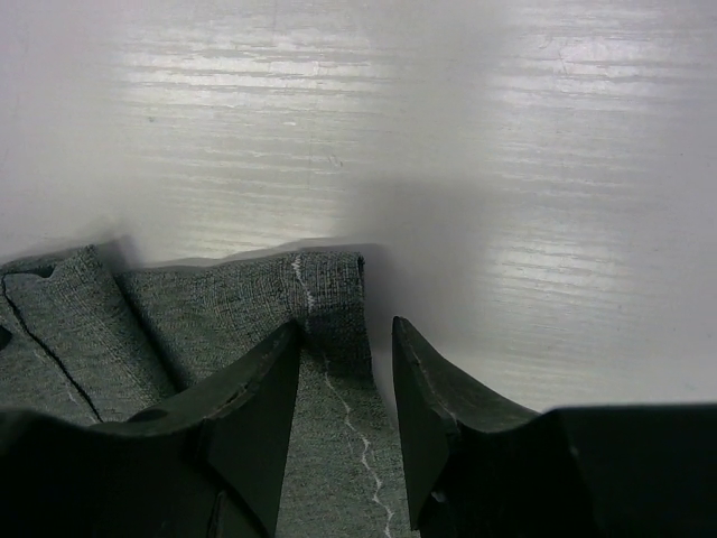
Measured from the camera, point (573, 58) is 11.5 centimeters away.
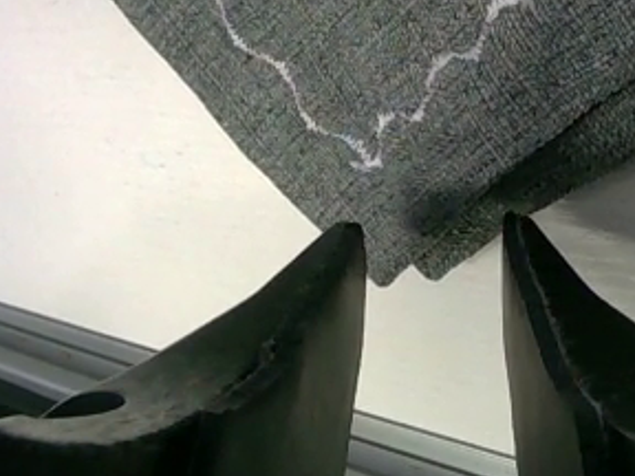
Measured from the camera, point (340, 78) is 16.0 centimeters away.
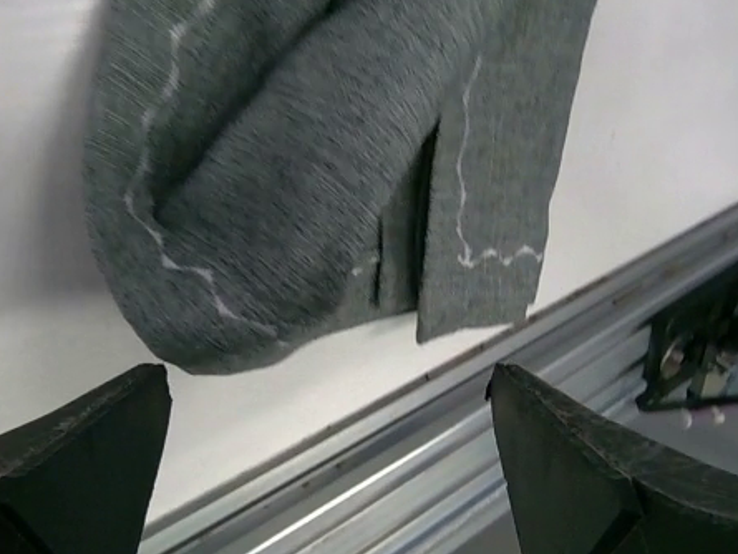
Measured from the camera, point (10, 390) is 17.1 centimeters away.
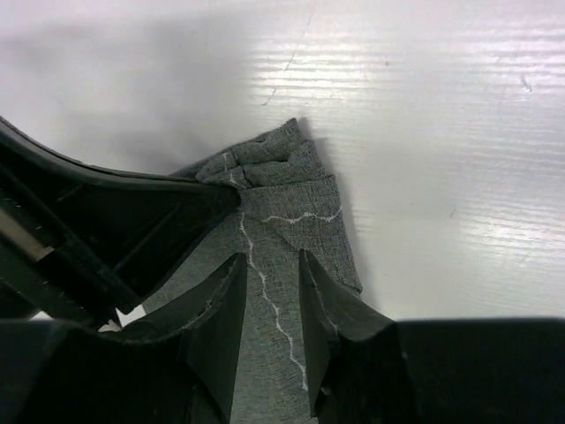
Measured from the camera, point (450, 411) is 2.9 centimeters away.
